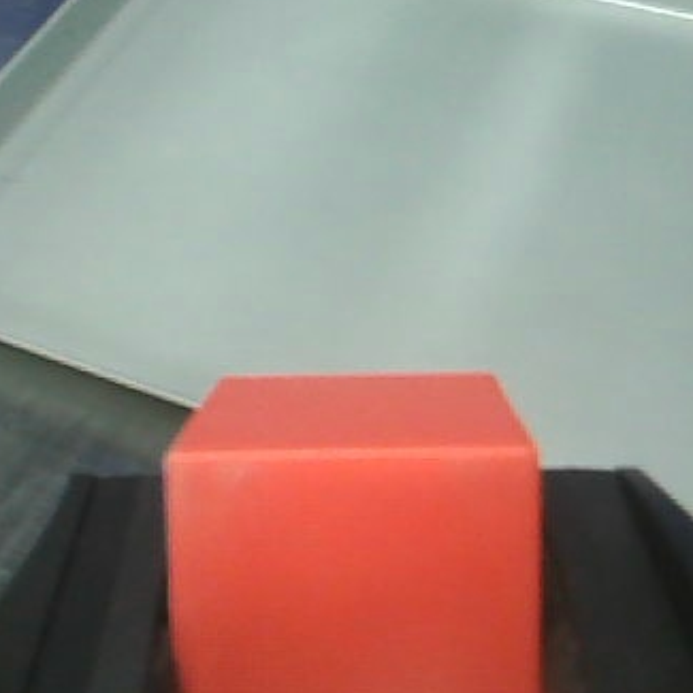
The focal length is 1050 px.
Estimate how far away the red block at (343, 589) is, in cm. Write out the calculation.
Real size ≈ 3.3 cm
Opposite edges: (170, 592), (543, 587)
Size in the image = sqrt((543 - 170)^2 + (592 - 587)^2) = 373 px
Distance from the camera = focal length * real size / size in the image = 1050 * 3.3 / 373 = 9.3 cm
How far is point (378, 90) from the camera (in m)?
0.380
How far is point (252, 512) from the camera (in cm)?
9.0
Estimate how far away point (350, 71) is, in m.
0.388
